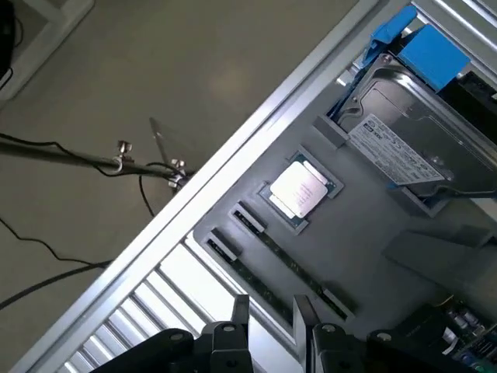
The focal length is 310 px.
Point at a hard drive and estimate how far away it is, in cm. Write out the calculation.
Location: (402, 127)
Opposite edges: (355, 86), (478, 193)
Apparent size = √((478 - 355)² + (193 - 86)²) = 163 px
True size ≈ 9.4 cm
Distance from the camera = focal length × true size / apparent size = 310 × 9.4 / 163 = 17.9 cm
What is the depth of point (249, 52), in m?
1.166
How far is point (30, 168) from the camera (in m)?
1.253
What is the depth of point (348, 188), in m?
0.288
